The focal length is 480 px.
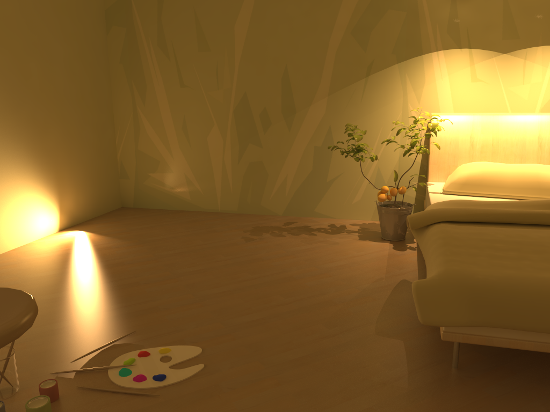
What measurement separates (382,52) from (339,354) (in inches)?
102

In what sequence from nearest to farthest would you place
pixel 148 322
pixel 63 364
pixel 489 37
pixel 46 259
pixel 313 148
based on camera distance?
pixel 63 364 < pixel 148 322 < pixel 46 259 < pixel 489 37 < pixel 313 148

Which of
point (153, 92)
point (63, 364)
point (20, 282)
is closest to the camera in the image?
point (63, 364)

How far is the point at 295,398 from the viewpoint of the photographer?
1.66 metres

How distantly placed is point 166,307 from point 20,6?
2.46m

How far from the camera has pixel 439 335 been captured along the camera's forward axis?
2.09 m

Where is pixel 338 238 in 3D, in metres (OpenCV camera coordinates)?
(0.47, 0.24, 3.52)

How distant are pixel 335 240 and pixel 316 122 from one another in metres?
1.06

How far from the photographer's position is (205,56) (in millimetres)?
4090

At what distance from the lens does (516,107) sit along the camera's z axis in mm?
3543

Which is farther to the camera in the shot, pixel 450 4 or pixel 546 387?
pixel 450 4

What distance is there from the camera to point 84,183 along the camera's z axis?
409 cm

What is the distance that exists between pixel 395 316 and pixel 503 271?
715mm

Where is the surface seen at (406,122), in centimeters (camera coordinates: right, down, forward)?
(104, -67, 377)

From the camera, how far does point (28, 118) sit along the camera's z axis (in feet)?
11.3

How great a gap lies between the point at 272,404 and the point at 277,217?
2.60 m

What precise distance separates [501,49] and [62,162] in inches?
137

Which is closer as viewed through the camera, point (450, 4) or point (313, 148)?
point (450, 4)

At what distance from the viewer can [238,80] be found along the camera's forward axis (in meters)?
4.06

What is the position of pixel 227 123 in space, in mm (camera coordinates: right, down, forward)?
(-416, -722, 4172)

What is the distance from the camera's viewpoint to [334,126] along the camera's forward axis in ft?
12.9

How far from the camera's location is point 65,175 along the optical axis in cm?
386
